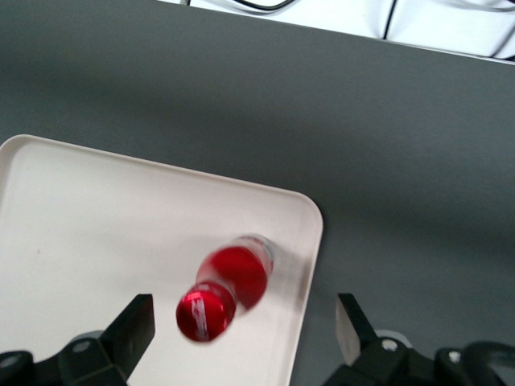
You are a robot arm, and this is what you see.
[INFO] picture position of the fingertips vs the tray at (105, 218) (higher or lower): lower
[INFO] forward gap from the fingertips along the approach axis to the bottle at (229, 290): 0.7 inches
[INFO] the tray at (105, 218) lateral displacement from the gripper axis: left 6.6 inches
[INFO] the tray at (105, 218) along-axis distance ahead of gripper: 7.7 inches
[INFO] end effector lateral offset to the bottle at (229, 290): left 0.3 inches
